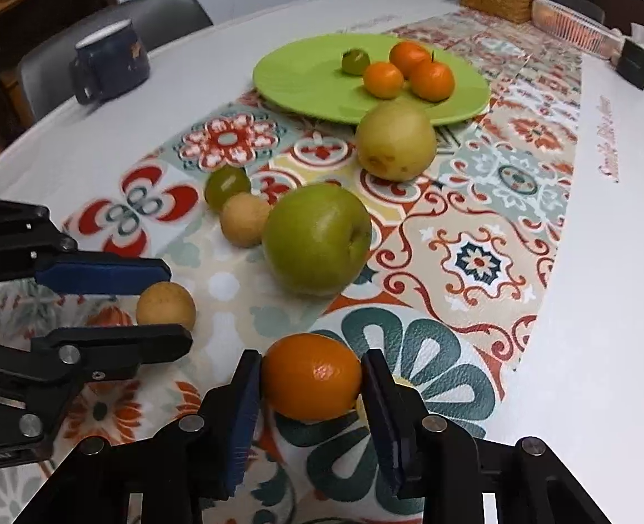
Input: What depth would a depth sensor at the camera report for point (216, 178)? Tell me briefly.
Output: I'd say 18.5 centimetres.
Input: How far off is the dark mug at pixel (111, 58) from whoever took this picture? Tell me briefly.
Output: The camera is 29.0 centimetres from the dark mug at pixel (111, 58).
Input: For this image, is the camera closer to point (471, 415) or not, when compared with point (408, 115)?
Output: Yes.
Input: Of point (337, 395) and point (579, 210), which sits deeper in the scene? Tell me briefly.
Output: I'd go with point (579, 210).
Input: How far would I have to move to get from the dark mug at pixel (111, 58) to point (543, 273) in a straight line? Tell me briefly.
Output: Close to 45.9 centimetres.
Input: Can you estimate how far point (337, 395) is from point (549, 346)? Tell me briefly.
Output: That's roughly 11.6 centimetres.
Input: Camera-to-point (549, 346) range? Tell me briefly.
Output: Point (549, 346) sits about 14.2 centimetres away.
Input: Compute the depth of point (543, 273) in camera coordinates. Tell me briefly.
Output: 16.8 centimetres.
